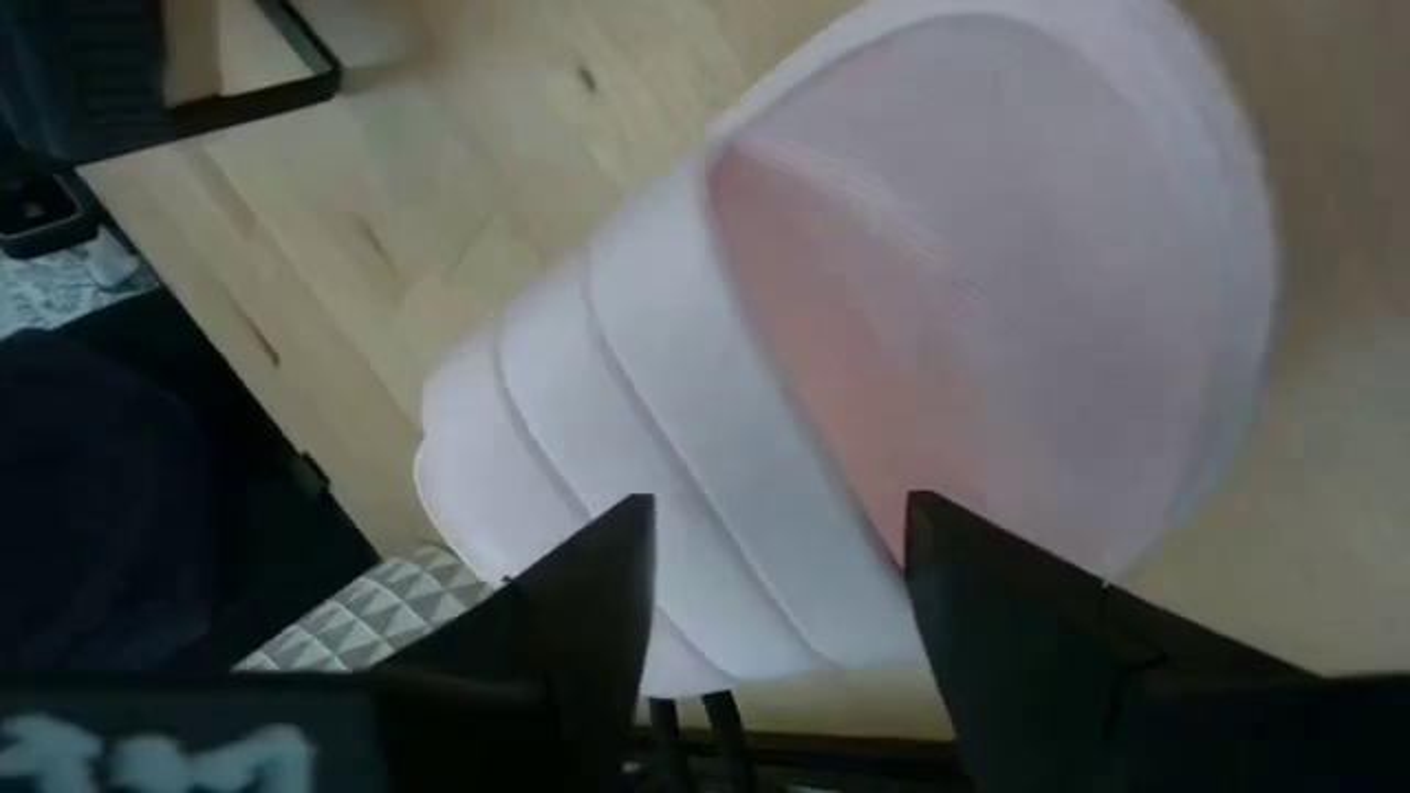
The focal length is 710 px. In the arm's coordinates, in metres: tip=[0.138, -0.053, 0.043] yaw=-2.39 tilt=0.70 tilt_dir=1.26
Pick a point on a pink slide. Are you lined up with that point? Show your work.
Pink slide: at (877, 245)
Where the gripper would land if it went straight down: (919, 357)
Gap right in the picture ≈ -0.005 m
Gap up in the picture ≈ 0.030 m
Picture right, in the arm's axes = (cos(yaw), sin(yaw)) = (cos(-2.39), sin(-2.39)) = (-0.731, -0.683)
Picture up, in the arm's axes = (-sin(yaw), cos(yaw)) = (0.683, -0.731)
Move = gap right × picture right + gap up × picture up = -0.005 × (-0.731, -0.683) + 0.030 × (0.683, -0.731) = (0.024, -0.019) m
New position = tip + move = (0.138, -0.053) + (0.024, -0.019) = (0.162, -0.072) m
Distance to move = √(0.024² + (-0.019)²) = 0.031 m
Lined up (within 0.02 m)? 0.031 ≥ 0.02, so no
